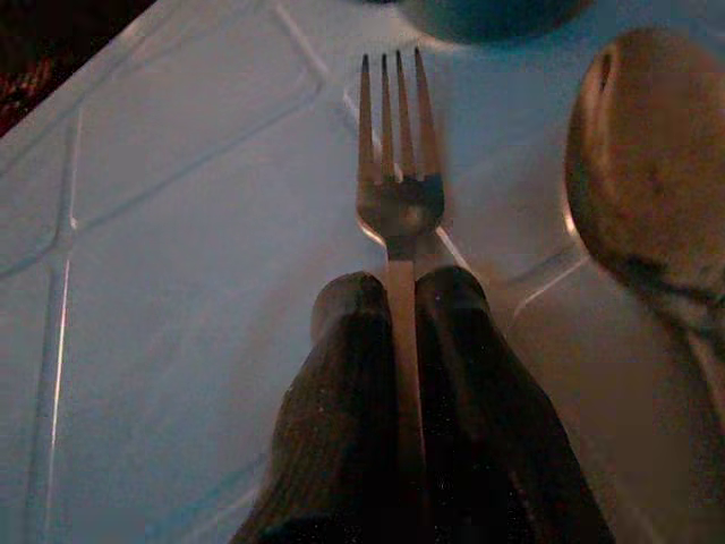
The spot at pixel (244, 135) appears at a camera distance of 17 centimeters.
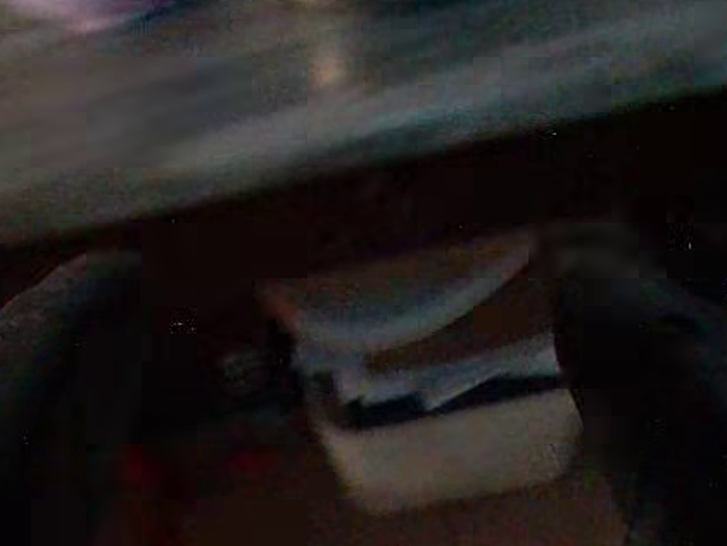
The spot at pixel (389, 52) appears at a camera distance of 27 centimeters.
